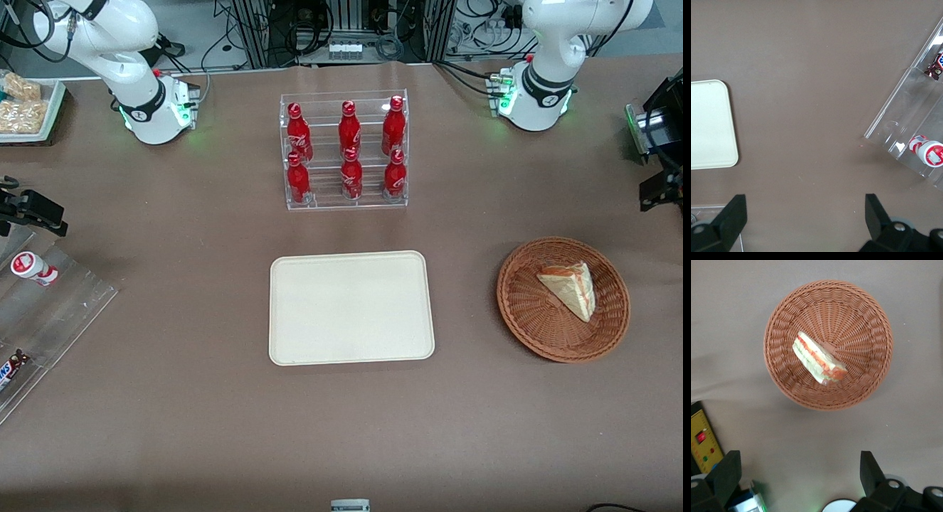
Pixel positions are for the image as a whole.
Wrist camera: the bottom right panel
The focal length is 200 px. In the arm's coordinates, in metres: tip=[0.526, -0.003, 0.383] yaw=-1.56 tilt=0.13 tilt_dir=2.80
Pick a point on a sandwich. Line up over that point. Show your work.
Sandwich: at (818, 359)
Going straight down, the gripper lands at: (816, 378)
Offset right in the picture ≈ 0.003 m
Offset up in the picture ≈ 0.038 m
Picture right, in the arm's axes = (cos(yaw), sin(yaw)) = (cos(-1.56), sin(-1.56)) = (0.011, -1.000)
Picture up, in the arm's axes = (-sin(yaw), cos(yaw)) = (1.000, 0.011)
Move = offset right · picture right + offset up · picture up = 0.003 · (0.011, -1.000) + 0.038 · (1.000, 0.011) = (0.038, -0.003) m
Goal = tip + move = (0.526, -0.003) + (0.038, -0.003) = (0.564, -0.006) m
Distance to move = √(0.038² + (-0.003)²) = 0.038 m
Already lined up (within 0.02 m)? 0.038 ≥ 0.02, so no
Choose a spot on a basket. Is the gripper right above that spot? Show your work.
Basket: at (858, 323)
Going straight down, the gripper lands at: (816, 378)
Offset right in the picture ≈ 0.096 m
Offset up in the picture ≈ 0.110 m
Picture right, in the arm's axes = (cos(yaw), sin(yaw)) = (cos(-1.56), sin(-1.56)) = (0.011, -1.000)
Picture up, in the arm's axes = (-sin(yaw), cos(yaw)) = (1.000, 0.011)
Move = offset right · picture right + offset up · picture up = 0.096 · (0.011, -1.000) + 0.110 · (1.000, 0.011) = (0.111, -0.095) m
Goal = tip + move = (0.526, -0.003) + (0.111, -0.095) = (0.637, -0.098) m
Distance to move = √(0.111² + (-0.095)²) = 0.146 m
Lined up (within 0.02 m)? 0.146 ≥ 0.02, so no
